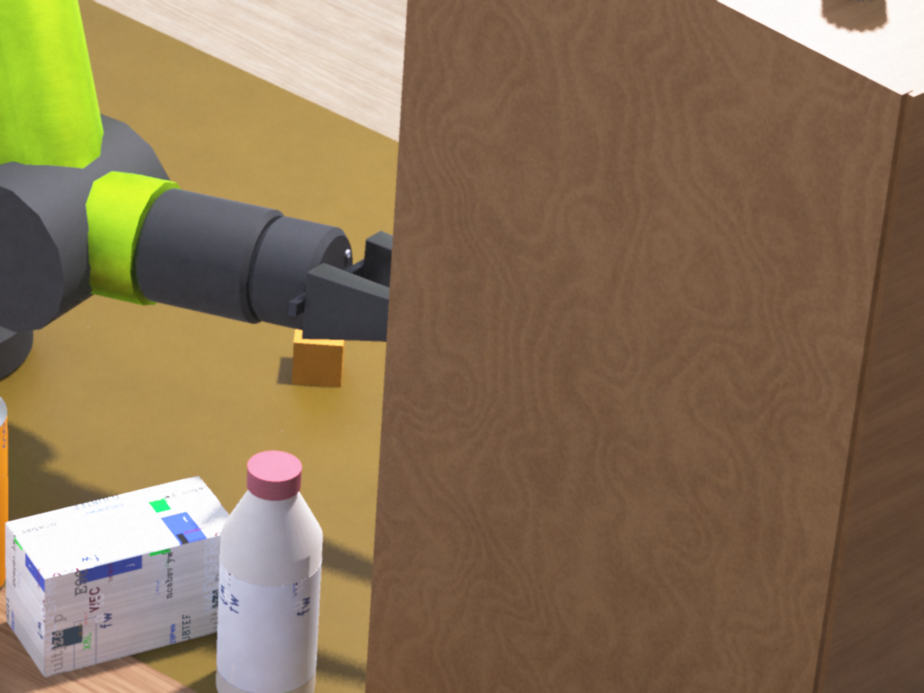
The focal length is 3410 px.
Input: Looking at this photo, what's the depth of the bottle near <269, 584>? No need to be exact.
Output: 1.9 m.
Input: What's the camera depth reading for the spot at <596, 251>? No need to be exact.
Output: 1.6 m.
Input: Is distance camera to the spot at <588, 463> smaller than 2.3 m?
Output: Yes.
Input: depth of the box near <115, 576>
No need to be exact.
Output: 1.9 m.
Input: Distance of the spot at <90, 305> from the lens? No need to be exact.
Output: 2.3 m.
Input: am i right that the spot at <465, 142> is further from camera than the block near <318, 361>
Output: No.
Input: quick q: the spot at <417, 111> under 1 m from the cam?
Output: No.
